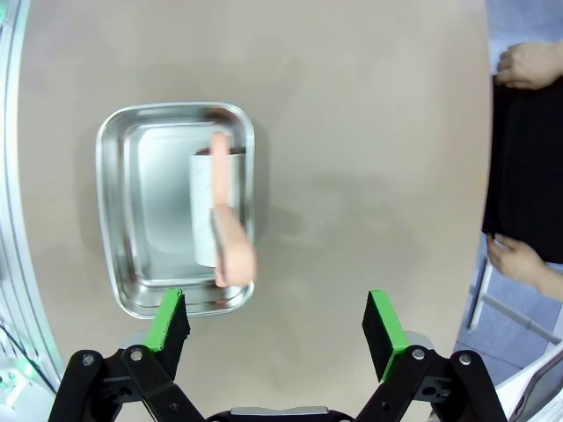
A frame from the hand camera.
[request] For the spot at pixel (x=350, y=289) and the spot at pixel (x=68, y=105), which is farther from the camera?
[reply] spot at pixel (x=350, y=289)
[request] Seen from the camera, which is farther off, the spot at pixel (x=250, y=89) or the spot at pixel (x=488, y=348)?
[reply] spot at pixel (x=488, y=348)
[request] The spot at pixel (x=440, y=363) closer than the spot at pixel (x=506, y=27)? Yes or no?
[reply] yes
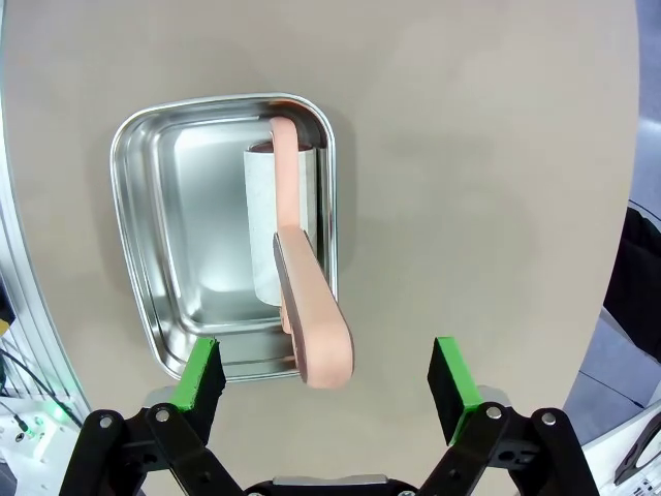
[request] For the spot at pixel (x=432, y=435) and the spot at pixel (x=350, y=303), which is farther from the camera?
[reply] spot at pixel (x=432, y=435)
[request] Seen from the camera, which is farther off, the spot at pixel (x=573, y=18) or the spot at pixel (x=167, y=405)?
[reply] spot at pixel (x=573, y=18)
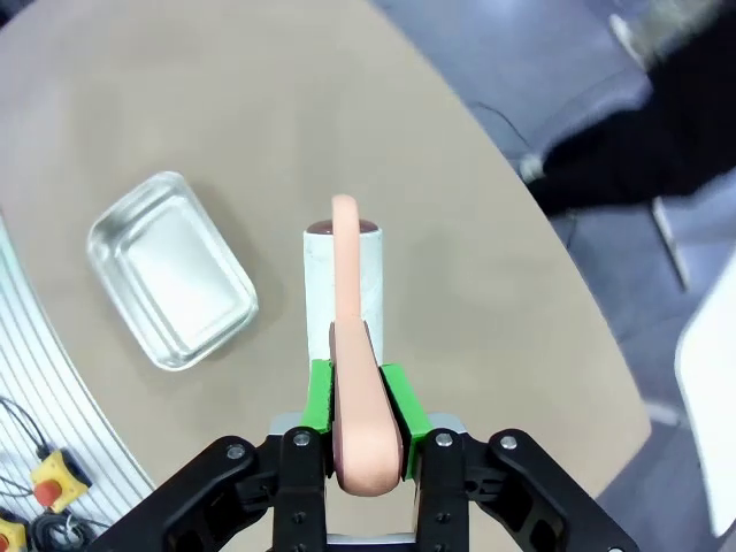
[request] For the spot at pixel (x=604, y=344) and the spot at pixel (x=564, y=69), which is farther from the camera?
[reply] spot at pixel (x=564, y=69)
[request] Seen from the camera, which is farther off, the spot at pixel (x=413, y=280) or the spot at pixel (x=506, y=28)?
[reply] spot at pixel (x=506, y=28)
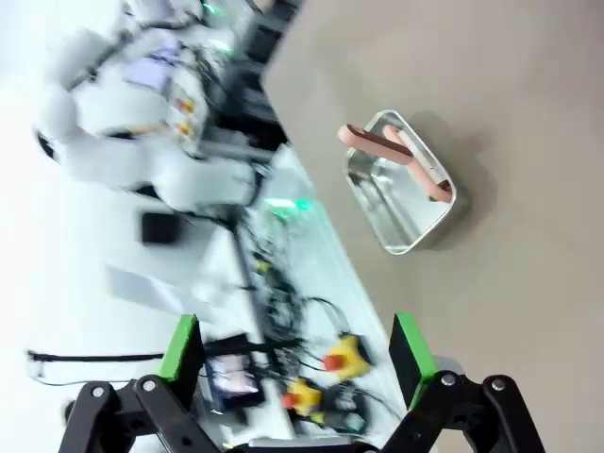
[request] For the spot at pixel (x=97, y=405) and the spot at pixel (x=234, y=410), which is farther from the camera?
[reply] spot at pixel (x=234, y=410)
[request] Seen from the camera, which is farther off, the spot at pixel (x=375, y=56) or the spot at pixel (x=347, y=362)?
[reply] spot at pixel (x=347, y=362)
